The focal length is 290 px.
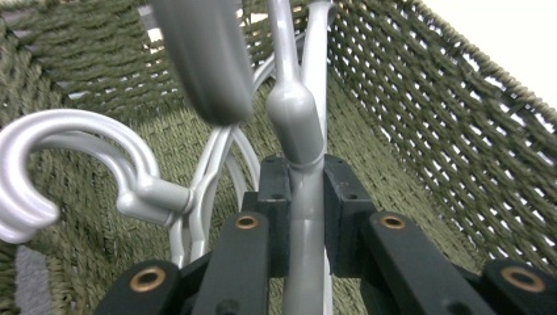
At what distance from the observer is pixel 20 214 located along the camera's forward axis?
0.332 ft

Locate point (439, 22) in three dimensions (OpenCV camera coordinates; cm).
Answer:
(10.2, -8.6, 17.9)

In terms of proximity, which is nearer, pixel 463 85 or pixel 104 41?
pixel 463 85

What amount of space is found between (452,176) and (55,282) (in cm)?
25.2

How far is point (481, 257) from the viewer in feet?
0.694

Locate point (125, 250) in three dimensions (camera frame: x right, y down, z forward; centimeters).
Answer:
(-11.5, 6.9, 21.2)

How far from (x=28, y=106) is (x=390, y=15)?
0.246 meters

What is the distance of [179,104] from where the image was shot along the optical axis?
0.912 ft

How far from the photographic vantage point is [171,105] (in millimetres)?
276

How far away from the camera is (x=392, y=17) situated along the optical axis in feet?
0.689

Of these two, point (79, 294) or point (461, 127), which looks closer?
point (79, 294)

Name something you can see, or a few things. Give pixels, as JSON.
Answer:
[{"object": "grey plastic hanger", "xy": [296, 124]}]

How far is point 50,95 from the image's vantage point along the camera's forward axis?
202mm

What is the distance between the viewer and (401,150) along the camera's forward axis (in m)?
0.251

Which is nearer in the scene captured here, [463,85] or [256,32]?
[463,85]

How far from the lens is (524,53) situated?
1.160ft

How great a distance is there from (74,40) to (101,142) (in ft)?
0.339

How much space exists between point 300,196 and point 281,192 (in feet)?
0.039
